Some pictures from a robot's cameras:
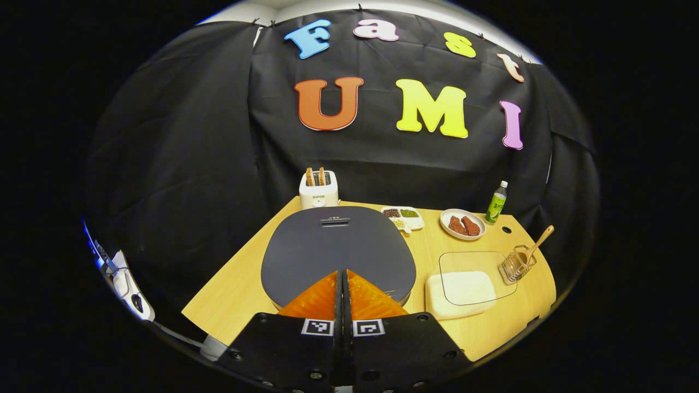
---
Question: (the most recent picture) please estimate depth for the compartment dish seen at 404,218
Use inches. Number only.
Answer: 26.0

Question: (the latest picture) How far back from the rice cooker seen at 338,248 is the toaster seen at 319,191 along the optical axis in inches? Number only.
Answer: 12.7

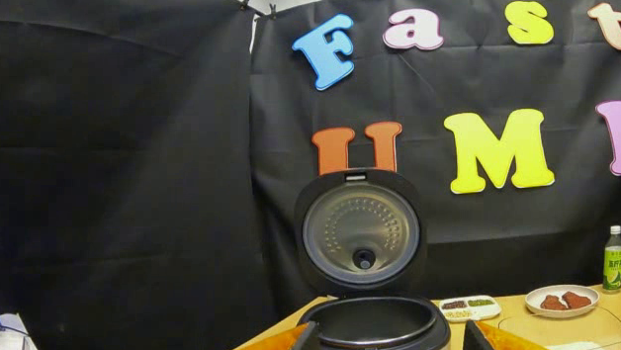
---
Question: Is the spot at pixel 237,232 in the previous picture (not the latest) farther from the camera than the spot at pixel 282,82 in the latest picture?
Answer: No.

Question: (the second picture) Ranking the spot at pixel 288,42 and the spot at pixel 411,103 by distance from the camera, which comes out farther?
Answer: spot at pixel 288,42

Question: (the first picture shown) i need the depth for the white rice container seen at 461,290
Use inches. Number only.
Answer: 10.8

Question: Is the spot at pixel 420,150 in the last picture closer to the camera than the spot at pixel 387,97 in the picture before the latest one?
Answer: No.

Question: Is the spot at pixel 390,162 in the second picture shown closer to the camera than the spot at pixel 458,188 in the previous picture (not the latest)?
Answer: No.

